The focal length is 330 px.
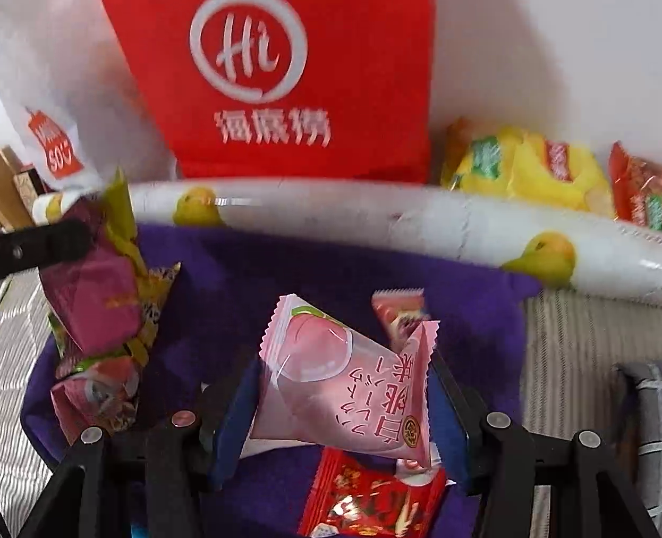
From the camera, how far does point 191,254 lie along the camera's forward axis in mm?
251

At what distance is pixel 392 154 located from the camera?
0.700ft

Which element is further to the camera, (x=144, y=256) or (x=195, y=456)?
(x=144, y=256)

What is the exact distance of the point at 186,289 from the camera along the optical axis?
0.249 m

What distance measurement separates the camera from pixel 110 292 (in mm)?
120

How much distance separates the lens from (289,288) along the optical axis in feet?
0.772

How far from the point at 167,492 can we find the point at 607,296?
0.286 metres

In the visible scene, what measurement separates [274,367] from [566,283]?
0.195 m

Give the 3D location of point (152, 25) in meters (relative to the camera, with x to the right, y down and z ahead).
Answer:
(-0.126, -0.169, 0.155)

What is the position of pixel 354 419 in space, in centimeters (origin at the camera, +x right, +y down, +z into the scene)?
(0.7, 4.7, 9.5)

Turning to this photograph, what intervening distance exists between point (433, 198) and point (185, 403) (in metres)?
0.213

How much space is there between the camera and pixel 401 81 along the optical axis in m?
0.167

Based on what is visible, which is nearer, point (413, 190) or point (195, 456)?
point (195, 456)

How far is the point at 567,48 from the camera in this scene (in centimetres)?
18.6

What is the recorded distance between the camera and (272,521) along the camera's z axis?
5.69 inches

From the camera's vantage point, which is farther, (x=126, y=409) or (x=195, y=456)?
(x=126, y=409)

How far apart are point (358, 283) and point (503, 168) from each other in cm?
14.9

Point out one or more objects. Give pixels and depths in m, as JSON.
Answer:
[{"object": "pink peach packet", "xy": [346, 379], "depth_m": 0.099}]
